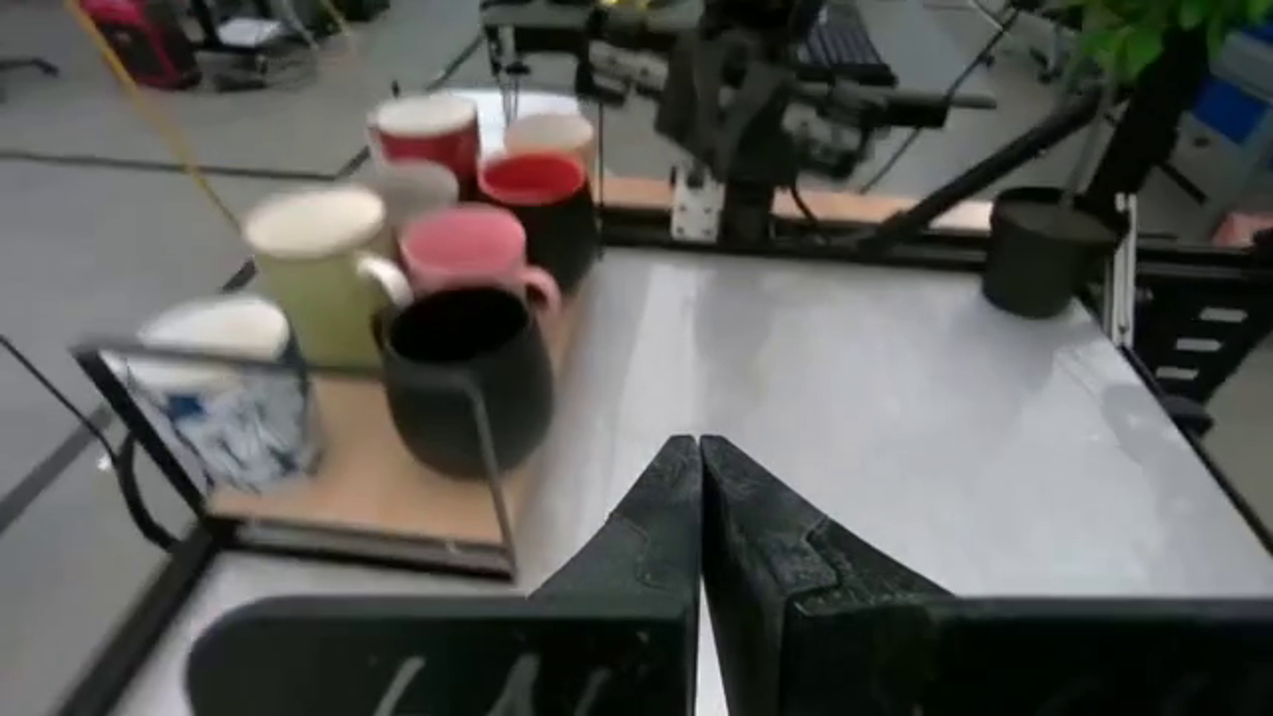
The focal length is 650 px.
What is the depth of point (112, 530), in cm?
140.3
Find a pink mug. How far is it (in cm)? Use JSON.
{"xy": [462, 245], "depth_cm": 48.5}
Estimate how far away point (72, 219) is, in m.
2.404
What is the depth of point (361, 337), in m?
0.463
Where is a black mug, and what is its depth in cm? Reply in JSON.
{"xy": [466, 329], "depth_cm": 41.2}
